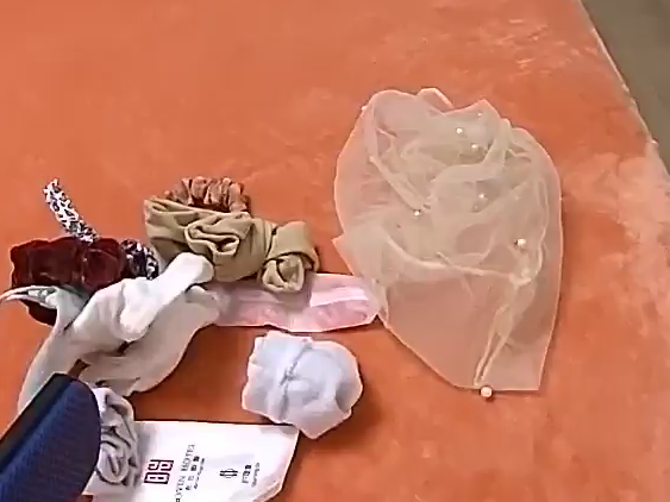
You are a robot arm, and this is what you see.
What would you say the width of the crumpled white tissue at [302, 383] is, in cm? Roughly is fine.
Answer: about 6 centimeters
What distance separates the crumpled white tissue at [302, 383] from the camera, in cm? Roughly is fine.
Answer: about 35 centimeters
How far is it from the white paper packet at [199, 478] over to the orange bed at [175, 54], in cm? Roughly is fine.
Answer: about 43 centimeters
